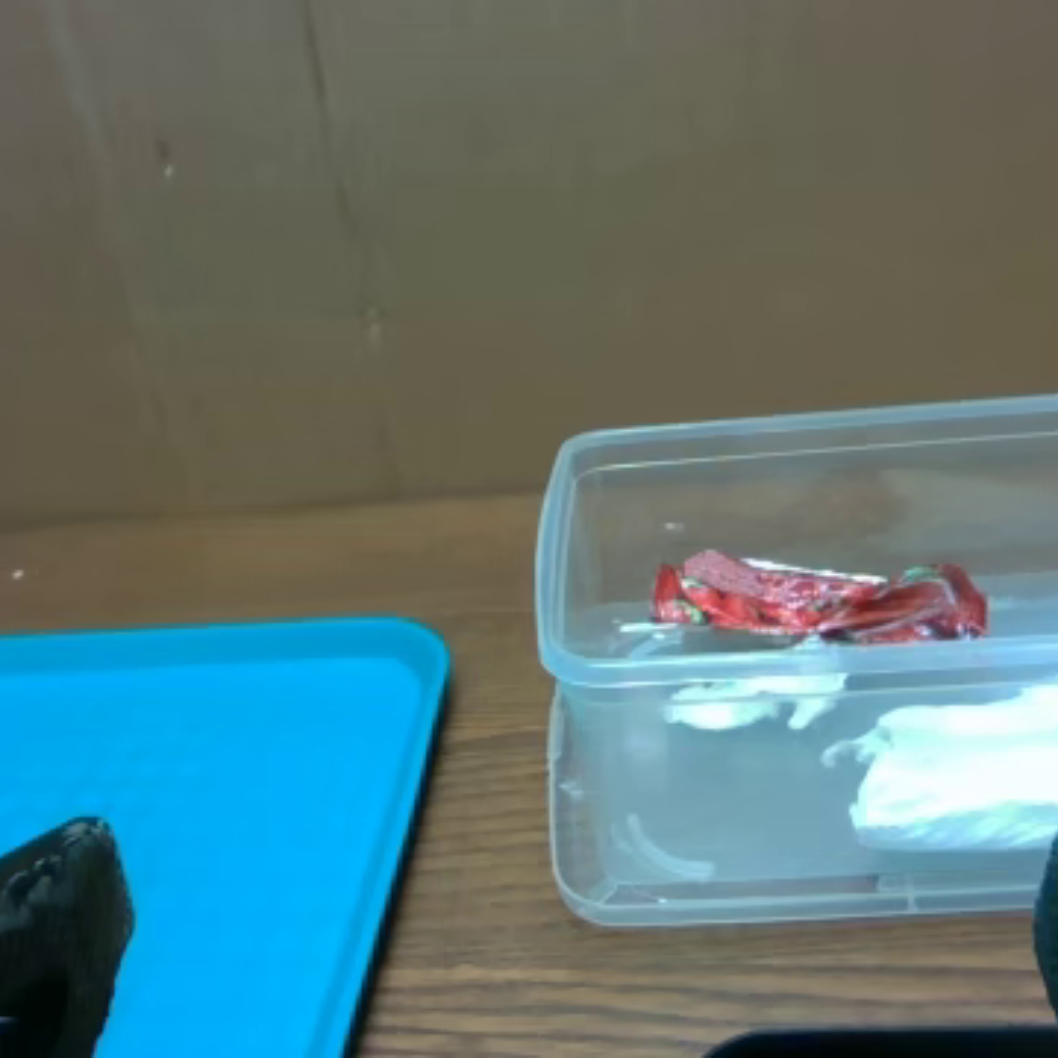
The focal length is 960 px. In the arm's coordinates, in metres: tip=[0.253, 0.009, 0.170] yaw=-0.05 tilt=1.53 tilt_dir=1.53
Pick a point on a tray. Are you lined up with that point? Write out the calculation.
Tray: pixel (86, 780)
Spot straight below the gripper: below the image
Error right in the image ≈ -0.229 m
Error up in the image ≈ 0.242 m
Image right, in the arm's axes = (cos(yaw), sin(yaw)) = (cos(-0.05), sin(-0.05)) = (0.999, -0.050)
Image up, in the arm's axes = (-sin(yaw), cos(yaw)) = (0.050, 0.999)
Move = error right * image right + error up * image up = -0.229 * (0.999, -0.050) + 0.242 * (0.050, 0.999) = (-0.217, 0.253) m
Target = tip + move = (0.253, 0.009) + (-0.217, 0.253) = (0.036, 0.262) m
Length of the move = sqrt((-0.217)^2 + 0.253^2) = 0.333 m
Lined up (within 0.02 m)? 0.333 >= 0.02, so no
